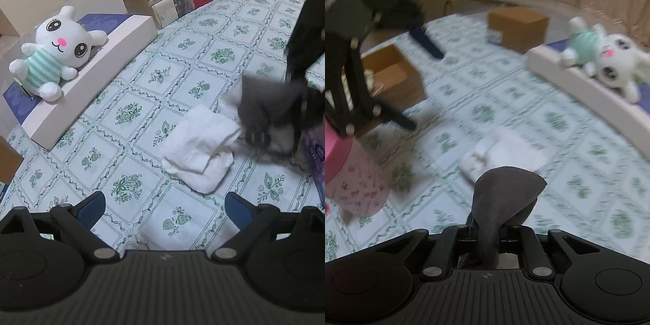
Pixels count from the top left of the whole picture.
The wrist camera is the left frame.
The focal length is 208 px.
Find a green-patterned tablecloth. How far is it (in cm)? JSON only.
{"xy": [143, 78], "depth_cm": 38.6}
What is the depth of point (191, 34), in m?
0.418
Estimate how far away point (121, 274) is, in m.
0.048
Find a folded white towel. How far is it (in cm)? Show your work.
Pixel: (200, 148)
Edges: (181, 179), (220, 114)
Span in pixels = √((220 - 181)² + (179 - 114)²) = 76 px
True span ≈ 9.6 cm
Depth = focal length · true span / span in pixels = 208 · 9.6 / 76 = 26.3 cm
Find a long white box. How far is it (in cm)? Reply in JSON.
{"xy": [104, 78], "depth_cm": 38.6}
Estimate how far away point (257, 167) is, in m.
0.264
